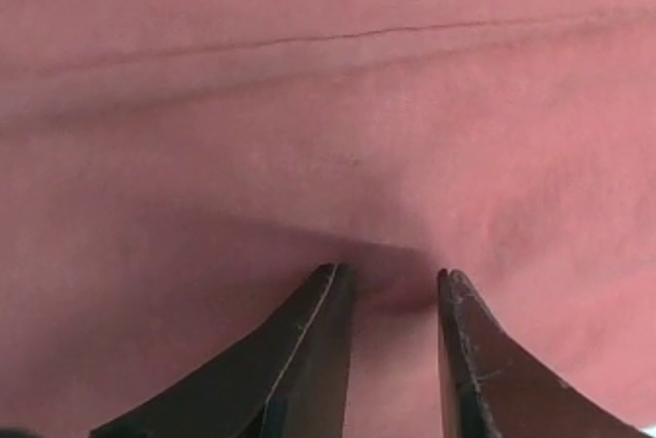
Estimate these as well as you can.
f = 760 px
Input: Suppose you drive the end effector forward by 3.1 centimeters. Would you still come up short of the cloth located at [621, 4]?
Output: Yes
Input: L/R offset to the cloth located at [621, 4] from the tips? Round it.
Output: Right 5 centimeters
